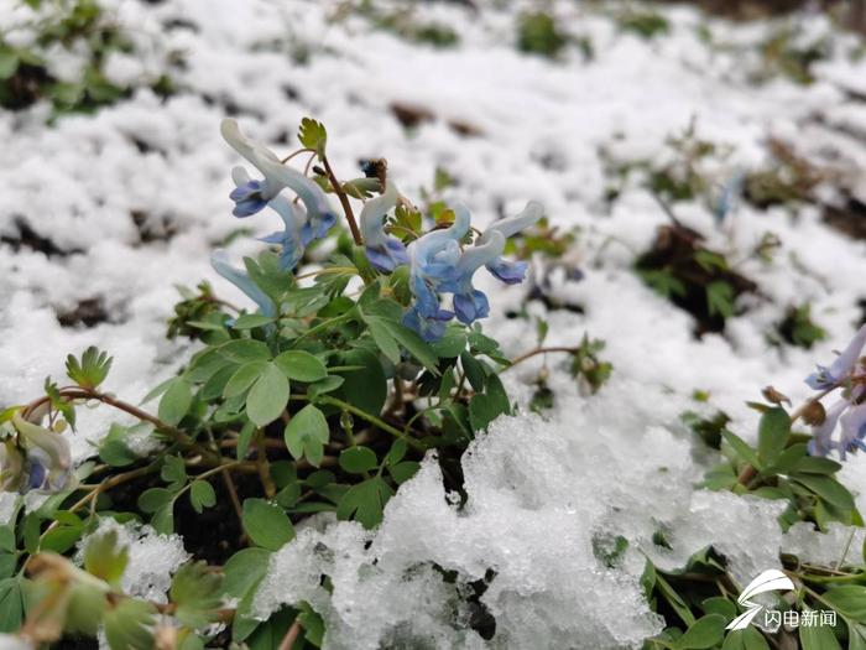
[request] What depth does the camera see the curved flower petal @ [281, 178] at in cm? Just the number.
[reply] 14.6
[request] How much more depth does the green foliage clump @ [693, 276] have than the flower cluster @ [380, 248] in cm? Just the number.
[reply] 11.2
[request] Report the point-to-point distance between the green foliage clump @ [693, 276] and the flower cluster @ [380, 248]. Measure in cm. Just the number.
[reply] 13.9
[request] Is it the case that pixel [142, 445] is closer to the camera than pixel [288, 555]?
[reply] no
[request] Am I right that pixel [163, 508] is closer to the camera than pixel [594, 157], or not?
[reply] yes
